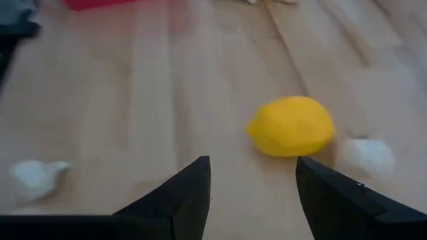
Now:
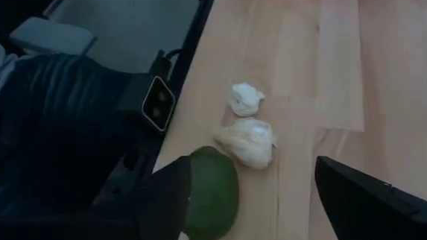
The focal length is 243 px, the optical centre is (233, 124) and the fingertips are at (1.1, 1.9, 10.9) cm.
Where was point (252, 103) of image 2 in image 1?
[34, 185]
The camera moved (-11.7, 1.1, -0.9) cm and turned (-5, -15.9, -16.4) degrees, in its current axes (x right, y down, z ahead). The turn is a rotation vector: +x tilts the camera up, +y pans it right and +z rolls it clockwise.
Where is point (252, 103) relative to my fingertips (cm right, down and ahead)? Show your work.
Same point in image 1: (34, 185)
Lens distortion: small
Corrected for the turn = (34, 185) rotated by (5, 15.9, 16.4) degrees = (124, 115)
Disparity in x = 124 - 252 = -128 px
Pixels from centre = 124 - 233 = -109 px
Depth = (focal length * move right - pixels from centre * move ahead) / disparity = (243 * (-11.7) - (-109) * (-0.9)) / (-128) = (-2843.1 - 98.1) / (-128) = -2941.2 / (-128) = 23.0 cm
Right of the camera = (x - centre x) * depth / focal length = (252 - 233) * 23.0 / 243 = 1.8 cm
Down from the camera = (y - centre y) * depth / focal length = (103 - 124) * 23.0 / 243 = -2.0 cm
Offset = (right, down, depth) - fingertips = (1.8, -2.0, 23.0) - (1.1, 1.9, 10.9) = (0.7, -3.9, 12.1) cm
Between the fingers? no
